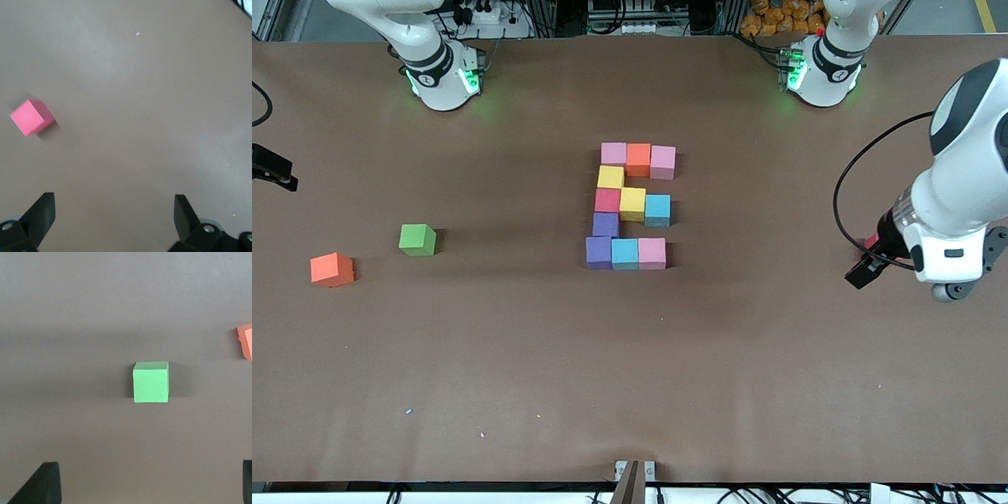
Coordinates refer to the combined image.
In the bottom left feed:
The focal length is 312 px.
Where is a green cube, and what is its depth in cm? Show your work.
Pixel: (152, 381)
Endpoints: (132, 382), (169, 382)
Apparent size = 169 − 132 = 37 px
Physical size ≈ 6.2 cm
Depth = focal length × physical size / apparent size = 312 × 6.2 / 37 = 52.3 cm
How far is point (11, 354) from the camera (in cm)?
58.3
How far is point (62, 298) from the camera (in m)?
0.564
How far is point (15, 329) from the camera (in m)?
0.574
